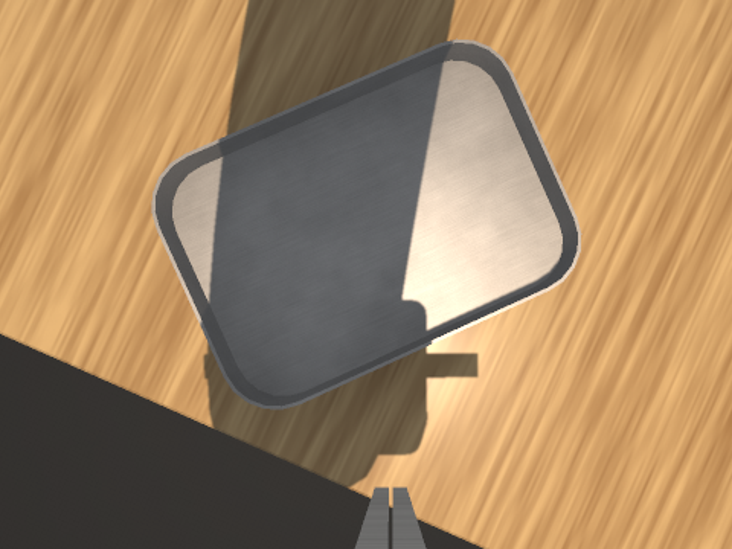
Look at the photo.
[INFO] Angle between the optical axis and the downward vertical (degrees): 1 deg
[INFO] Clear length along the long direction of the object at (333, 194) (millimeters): 210 mm
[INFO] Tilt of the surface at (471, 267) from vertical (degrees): 90 deg
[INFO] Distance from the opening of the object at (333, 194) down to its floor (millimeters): 25 mm
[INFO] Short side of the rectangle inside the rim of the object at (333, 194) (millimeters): 146 mm
